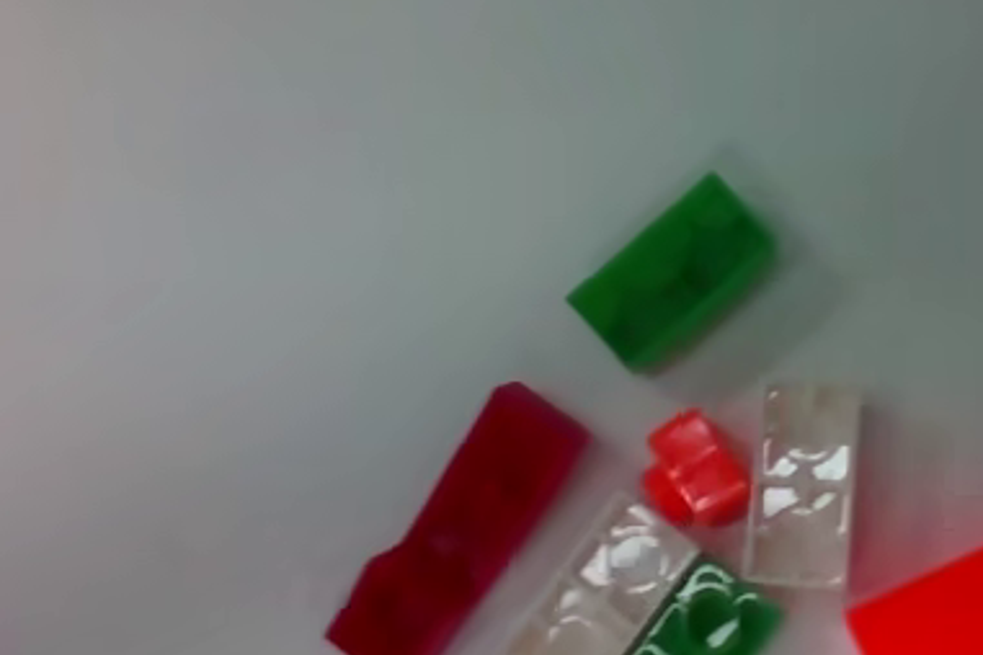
Query: To swap the places of the red block seen at x=414, y=596 and the green block seen at x=700, y=256, which way in the image must the red block seen at x=414, y=596 move, left or right?
Result: right
Query: Which side of the green block seen at x=700, y=256 would I tap, right or left as seen in the image, to move it closer to the red block seen at x=414, y=596?
Result: right
